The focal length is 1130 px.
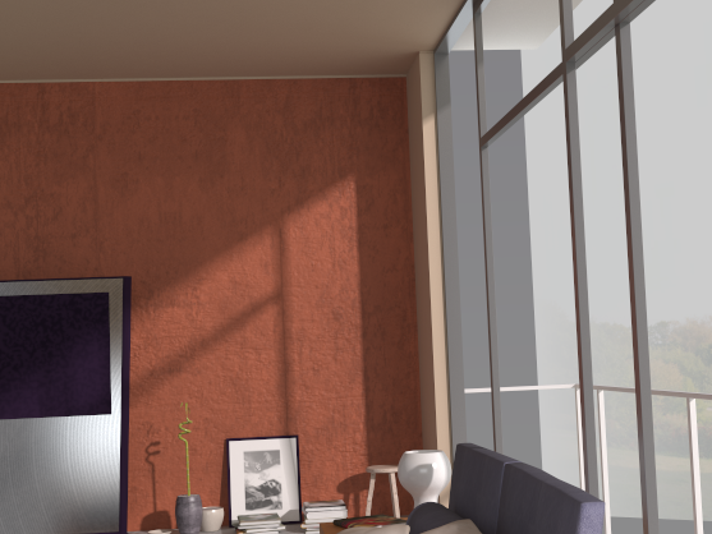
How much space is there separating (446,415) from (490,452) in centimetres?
284

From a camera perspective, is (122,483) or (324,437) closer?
(122,483)

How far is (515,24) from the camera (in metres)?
6.48

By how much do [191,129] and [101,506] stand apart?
2.44 m

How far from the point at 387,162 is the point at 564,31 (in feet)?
10.8

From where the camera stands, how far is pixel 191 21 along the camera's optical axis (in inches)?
243

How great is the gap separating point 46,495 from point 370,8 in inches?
132

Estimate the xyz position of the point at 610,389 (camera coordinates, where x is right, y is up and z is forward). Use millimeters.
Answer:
(1403, -673, 6222)

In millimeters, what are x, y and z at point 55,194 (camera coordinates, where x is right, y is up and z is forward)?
(-1910, 459, 7246)

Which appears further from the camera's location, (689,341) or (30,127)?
(689,341)

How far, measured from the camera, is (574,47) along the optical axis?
410 centimetres

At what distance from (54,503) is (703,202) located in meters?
18.7

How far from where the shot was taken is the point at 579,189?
418 cm

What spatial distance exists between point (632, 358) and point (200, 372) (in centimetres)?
1775

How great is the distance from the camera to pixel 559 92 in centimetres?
2479

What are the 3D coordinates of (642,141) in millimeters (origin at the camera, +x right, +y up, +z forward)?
(5996, 2634, 23689)

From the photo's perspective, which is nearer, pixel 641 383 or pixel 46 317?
pixel 641 383

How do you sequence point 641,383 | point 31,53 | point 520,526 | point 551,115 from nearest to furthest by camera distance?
point 520,526, point 641,383, point 31,53, point 551,115

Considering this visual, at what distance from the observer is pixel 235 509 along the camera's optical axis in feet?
23.3

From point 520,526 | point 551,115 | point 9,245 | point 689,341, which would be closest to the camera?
point 520,526

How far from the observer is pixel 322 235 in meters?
7.39

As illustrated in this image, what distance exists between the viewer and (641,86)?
23.7m

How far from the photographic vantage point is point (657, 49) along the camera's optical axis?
77.4 ft
